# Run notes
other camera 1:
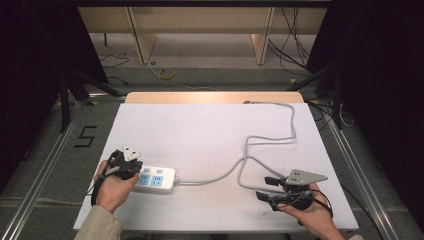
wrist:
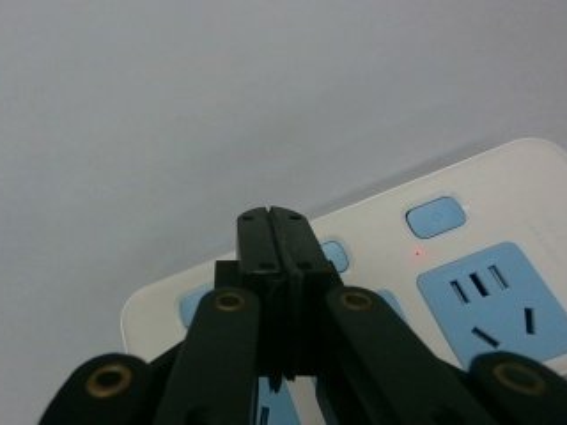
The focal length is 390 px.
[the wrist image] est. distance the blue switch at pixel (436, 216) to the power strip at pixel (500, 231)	2.1 cm.
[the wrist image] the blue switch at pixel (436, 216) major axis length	1.9 cm.
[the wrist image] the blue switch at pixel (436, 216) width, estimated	1.3 cm.
